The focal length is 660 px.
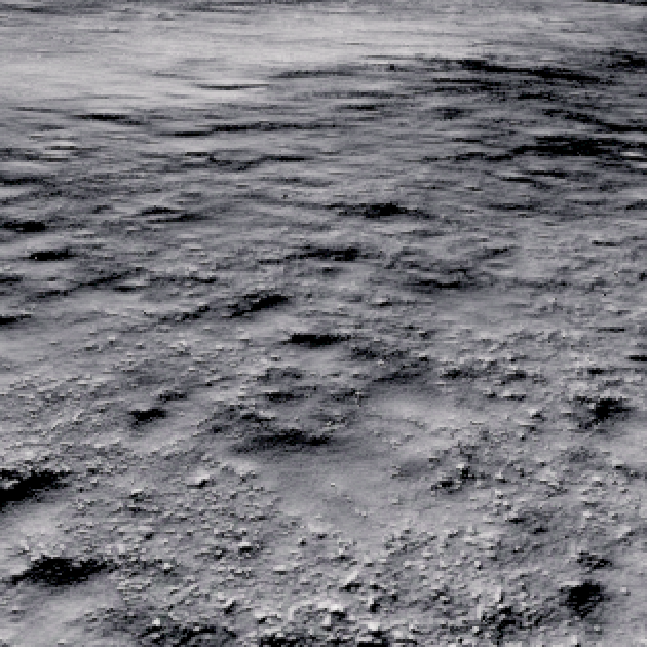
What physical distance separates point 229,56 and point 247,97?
19.9 ft

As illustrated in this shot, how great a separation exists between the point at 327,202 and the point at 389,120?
650 cm

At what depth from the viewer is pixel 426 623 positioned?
14.6ft

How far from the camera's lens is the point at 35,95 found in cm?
1725

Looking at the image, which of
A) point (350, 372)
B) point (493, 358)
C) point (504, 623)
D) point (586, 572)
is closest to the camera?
point (504, 623)

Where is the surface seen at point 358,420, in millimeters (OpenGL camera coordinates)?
(337, -984, -6529)

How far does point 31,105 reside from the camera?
16305 millimetres

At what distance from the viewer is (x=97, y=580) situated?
4455mm

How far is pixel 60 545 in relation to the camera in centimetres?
471

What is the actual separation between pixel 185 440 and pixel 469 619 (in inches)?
116

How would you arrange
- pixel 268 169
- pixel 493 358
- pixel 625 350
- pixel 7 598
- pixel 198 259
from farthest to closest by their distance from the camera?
pixel 268 169 > pixel 198 259 > pixel 625 350 > pixel 493 358 > pixel 7 598

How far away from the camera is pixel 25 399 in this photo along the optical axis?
20.7ft

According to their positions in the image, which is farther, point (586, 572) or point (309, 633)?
point (586, 572)

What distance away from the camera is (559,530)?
17.8ft

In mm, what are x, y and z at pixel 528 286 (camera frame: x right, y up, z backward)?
(2839, 428, -9765)

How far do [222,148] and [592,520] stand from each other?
11172mm

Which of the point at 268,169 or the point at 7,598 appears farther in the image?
the point at 268,169

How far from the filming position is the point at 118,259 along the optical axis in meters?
9.34

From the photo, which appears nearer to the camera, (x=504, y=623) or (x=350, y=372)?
(x=504, y=623)

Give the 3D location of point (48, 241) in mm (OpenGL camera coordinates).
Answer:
(-4036, 1150, -9709)

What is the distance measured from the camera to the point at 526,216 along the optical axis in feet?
41.0

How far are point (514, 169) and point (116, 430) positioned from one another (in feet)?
37.5

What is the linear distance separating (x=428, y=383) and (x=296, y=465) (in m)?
2.06
